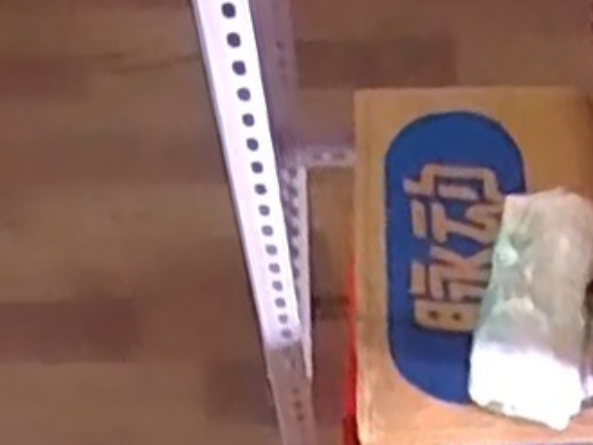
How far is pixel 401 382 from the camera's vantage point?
3.349ft

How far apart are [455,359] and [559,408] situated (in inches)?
3.77

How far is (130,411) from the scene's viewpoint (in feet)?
5.039

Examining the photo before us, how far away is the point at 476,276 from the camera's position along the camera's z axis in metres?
1.081

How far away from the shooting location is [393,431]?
1002mm

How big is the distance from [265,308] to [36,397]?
614 mm

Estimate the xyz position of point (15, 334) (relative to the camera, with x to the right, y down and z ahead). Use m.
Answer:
(-0.349, 0.139, 1.622)

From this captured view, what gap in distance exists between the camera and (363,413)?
102.3 cm

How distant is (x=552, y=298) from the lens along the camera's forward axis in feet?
3.448

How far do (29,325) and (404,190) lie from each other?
664mm

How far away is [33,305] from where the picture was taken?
1.649 m

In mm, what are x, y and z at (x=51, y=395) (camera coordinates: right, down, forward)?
(-294, 209, 1565)

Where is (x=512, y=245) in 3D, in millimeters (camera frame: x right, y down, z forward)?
(183, 20, 1073)

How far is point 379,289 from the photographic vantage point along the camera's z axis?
3.562 ft

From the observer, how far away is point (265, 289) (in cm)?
101.4
